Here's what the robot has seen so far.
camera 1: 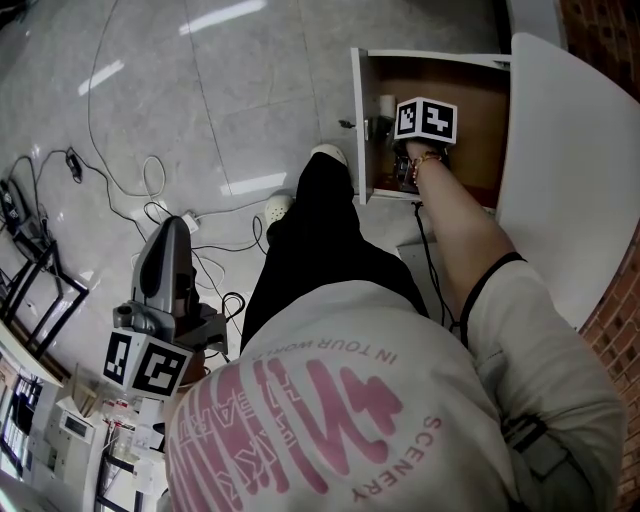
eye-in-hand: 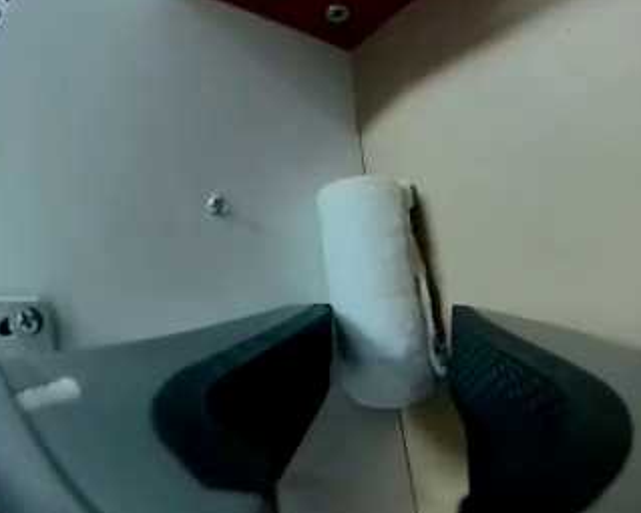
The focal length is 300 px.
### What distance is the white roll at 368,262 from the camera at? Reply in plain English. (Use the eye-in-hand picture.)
105 mm.

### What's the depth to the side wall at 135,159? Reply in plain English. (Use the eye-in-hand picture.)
It's roughly 98 mm from the lens.

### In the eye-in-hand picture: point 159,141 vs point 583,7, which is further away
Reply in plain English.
Point 159,141 is the farther one.

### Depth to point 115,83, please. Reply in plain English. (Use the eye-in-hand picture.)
Approximately 98 mm.

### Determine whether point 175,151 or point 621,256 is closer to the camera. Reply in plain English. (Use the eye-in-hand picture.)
The closer one is point 621,256.

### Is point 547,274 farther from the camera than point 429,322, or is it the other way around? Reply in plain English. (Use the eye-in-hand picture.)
Point 429,322 is deeper.

